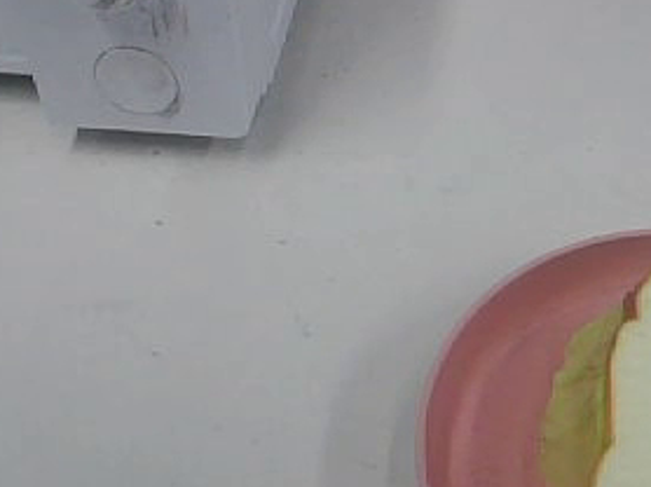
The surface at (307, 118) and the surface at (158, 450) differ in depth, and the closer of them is the surface at (158, 450).
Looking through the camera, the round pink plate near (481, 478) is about forty-one centimetres away.
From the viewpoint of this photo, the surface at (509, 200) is fifty-two centimetres away.
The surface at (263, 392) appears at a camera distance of forty-five centimetres.
